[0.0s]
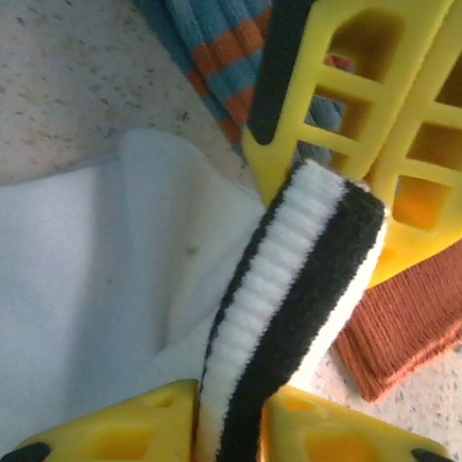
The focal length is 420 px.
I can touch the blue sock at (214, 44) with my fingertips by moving 0.6cm left, 7.3cm up and 8.9cm forward.
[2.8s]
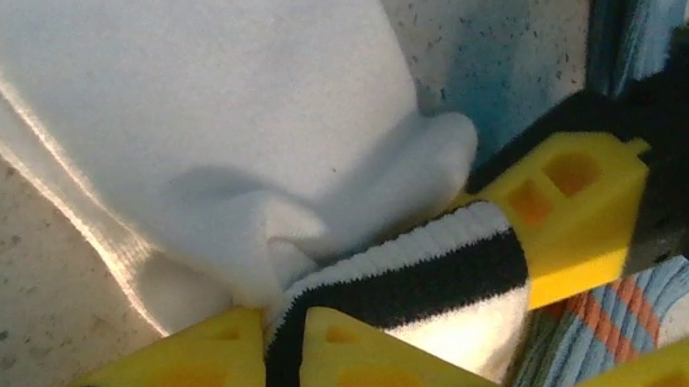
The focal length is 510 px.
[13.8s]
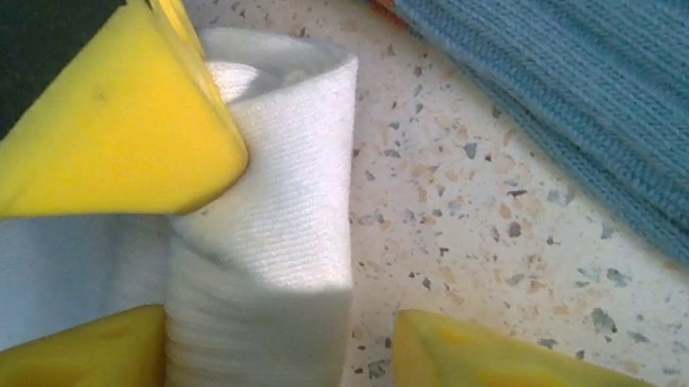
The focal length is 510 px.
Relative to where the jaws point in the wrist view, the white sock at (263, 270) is 1.7cm up.
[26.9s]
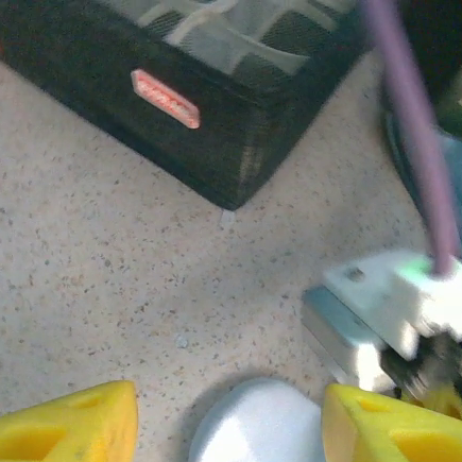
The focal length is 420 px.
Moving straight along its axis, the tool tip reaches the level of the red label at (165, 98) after 18.1cm.
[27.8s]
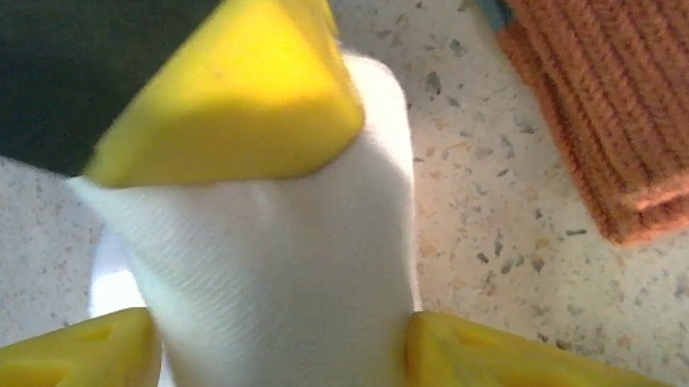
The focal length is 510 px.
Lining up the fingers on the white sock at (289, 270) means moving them 0.1cm right and 2.2cm up.
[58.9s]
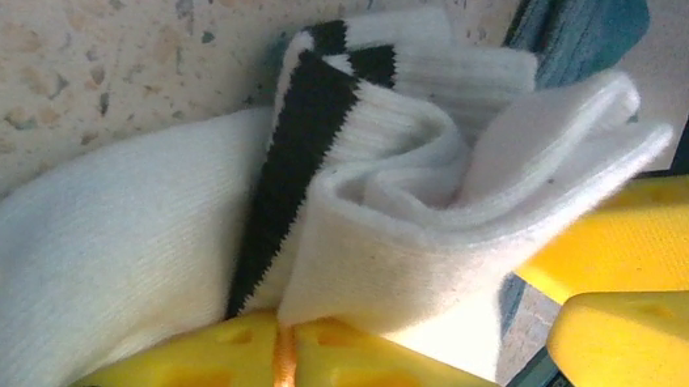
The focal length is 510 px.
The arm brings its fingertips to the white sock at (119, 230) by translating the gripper 2.1cm left, 3.3cm up and 1.3cm back.
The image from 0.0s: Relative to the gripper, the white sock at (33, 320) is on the left.
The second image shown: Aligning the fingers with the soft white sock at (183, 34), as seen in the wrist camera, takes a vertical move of 4.8cm up.
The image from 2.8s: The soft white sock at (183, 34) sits 10.0cm from the camera.
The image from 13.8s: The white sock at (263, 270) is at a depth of 8.4cm.
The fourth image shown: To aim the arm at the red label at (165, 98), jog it 3.7cm left and 4.5cm up.
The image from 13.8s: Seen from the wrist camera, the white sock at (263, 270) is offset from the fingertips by 0.3cm left.
